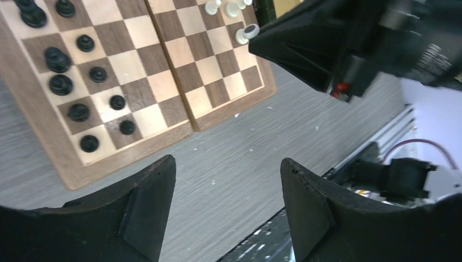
* **remaining stroke from the gripper tips to the white pawn seen at (247, 33):** 11.7 cm
* **left/right shift for the board seen at (113, 20):** 11.8 cm left
* **fingertip plane to the board seen at (113, 20):** 15.8 cm
* **L/R of the white pawn seen at (247, 33) w.r.t. gripper:** Right
